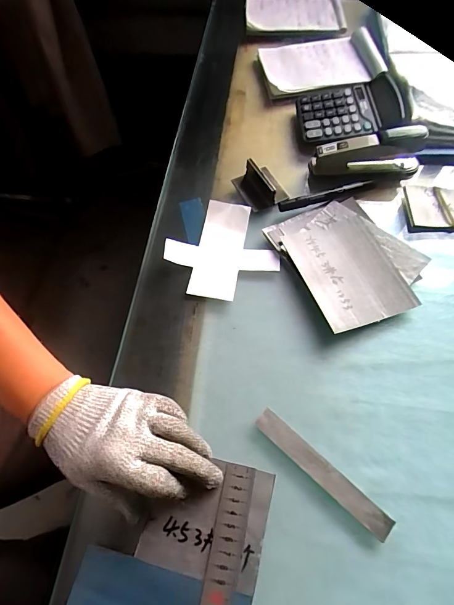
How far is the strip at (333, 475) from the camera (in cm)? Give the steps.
Opposite edges: (259, 415), (390, 534)
Real size ~ 16.5 cm
Size in the image = sqrt((390 - 259)**2 + (534 - 415)**2) = 177 px
Focal length ~ 350 px
Distance = focal length * real size / size in the image = 350 * 16.5 / 177 = 32.6 cm
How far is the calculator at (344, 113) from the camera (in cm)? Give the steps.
Opposite edges: (298, 124), (401, 97)
Real size ~ 16.2 cm
Size in the image = sqrt((401 - 298)**2 + (124 - 97)**2) = 106 px
Distance = focal length * real size / size in the image = 350 * 16.2 / 106 = 53.5 cm
